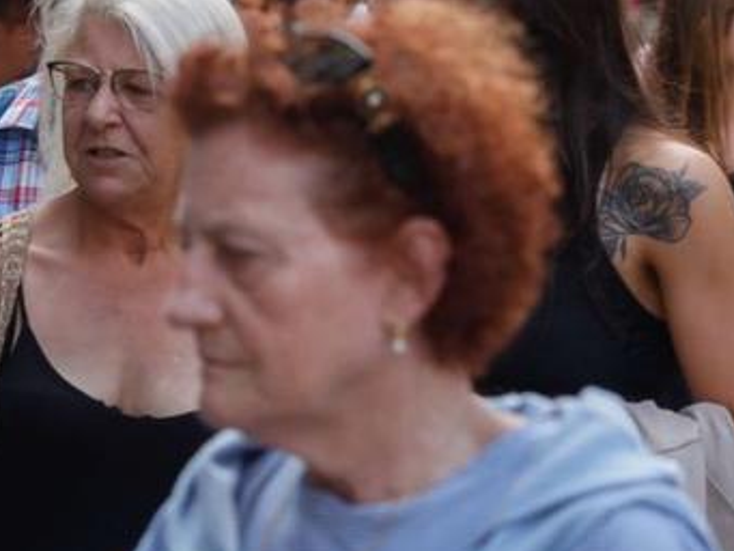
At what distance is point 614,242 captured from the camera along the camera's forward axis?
165 inches

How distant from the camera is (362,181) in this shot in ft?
8.30

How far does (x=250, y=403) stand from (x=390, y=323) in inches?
5.2

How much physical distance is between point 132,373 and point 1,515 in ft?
0.92

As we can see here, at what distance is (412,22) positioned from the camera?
8.49 feet

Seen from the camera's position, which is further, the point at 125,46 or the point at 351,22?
the point at 125,46

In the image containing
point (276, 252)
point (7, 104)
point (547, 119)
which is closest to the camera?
point (276, 252)

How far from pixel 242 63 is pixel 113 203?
195 centimetres

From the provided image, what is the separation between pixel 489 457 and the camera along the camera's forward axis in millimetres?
2553

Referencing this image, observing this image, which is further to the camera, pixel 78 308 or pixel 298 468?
pixel 78 308

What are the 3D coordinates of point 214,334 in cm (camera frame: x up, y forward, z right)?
(-5, 256, -13)

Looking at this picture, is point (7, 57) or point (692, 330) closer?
point (692, 330)

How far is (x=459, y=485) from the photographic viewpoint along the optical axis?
2537mm

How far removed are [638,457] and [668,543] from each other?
92 mm

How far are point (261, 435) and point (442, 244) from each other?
0.22m

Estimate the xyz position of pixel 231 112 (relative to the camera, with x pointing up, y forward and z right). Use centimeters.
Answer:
(14, 257, -11)

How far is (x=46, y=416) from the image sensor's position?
433 cm

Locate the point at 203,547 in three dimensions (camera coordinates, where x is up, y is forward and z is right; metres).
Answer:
(-0.23, 2.66, -0.14)

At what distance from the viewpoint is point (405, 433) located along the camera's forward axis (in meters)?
2.57

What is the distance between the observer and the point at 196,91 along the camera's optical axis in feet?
8.51

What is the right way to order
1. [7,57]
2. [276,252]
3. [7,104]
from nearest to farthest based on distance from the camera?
1. [276,252]
2. [7,104]
3. [7,57]

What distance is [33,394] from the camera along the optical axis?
4.34 m

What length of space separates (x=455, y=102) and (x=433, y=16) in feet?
0.36
